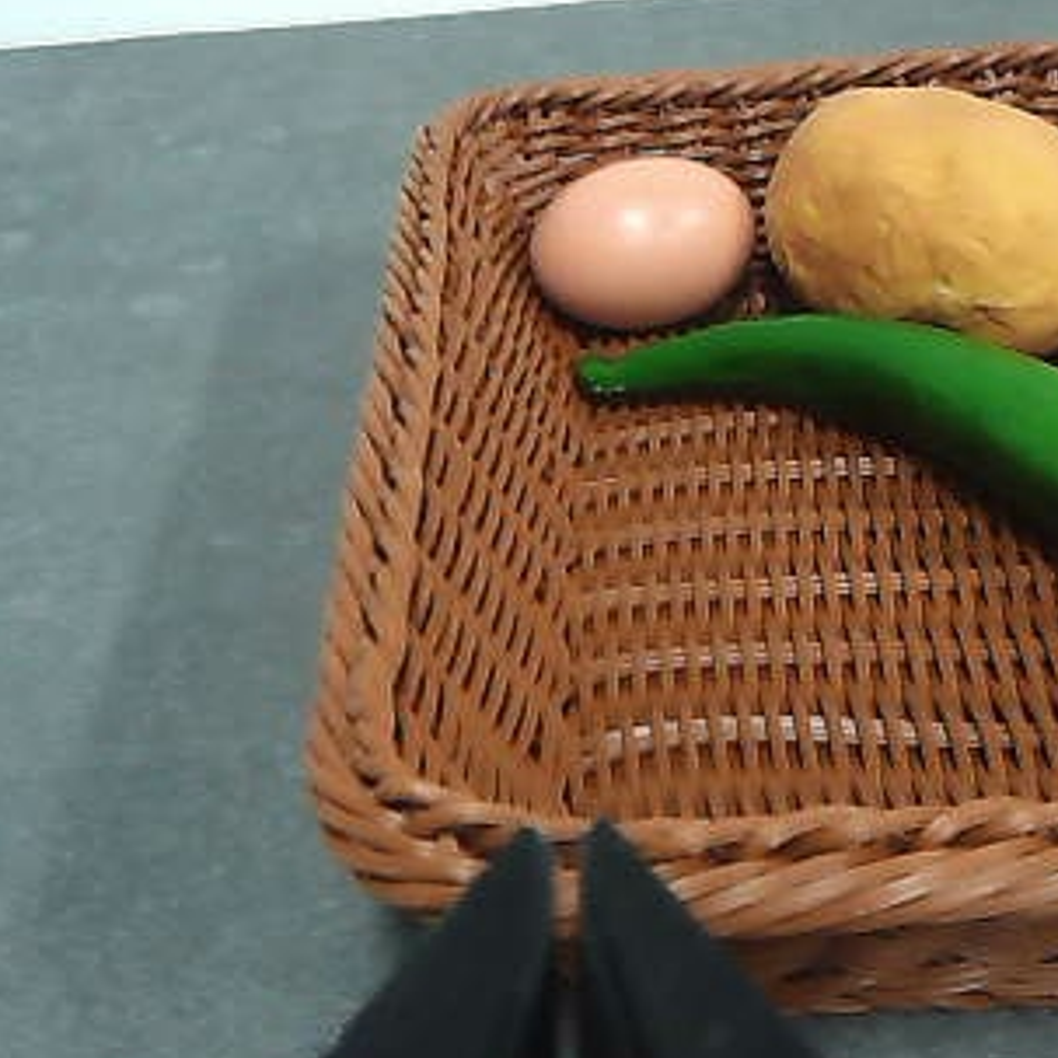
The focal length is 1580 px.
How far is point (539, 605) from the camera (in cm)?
31.0
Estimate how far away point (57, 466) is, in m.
0.400
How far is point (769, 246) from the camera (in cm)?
41.4
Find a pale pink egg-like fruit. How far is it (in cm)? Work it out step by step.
Position in the image: (647, 242)
Endpoints: (532, 242), (752, 242)
Size in pixels = 752 − 532 = 220 px
Physical size ≈ 5.6 cm
Depth = focal length × physical size / size in pixels = 1580 × 5.6 / 220 = 40.2 cm
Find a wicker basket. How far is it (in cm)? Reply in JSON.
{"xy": [927, 769], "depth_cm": 27.9}
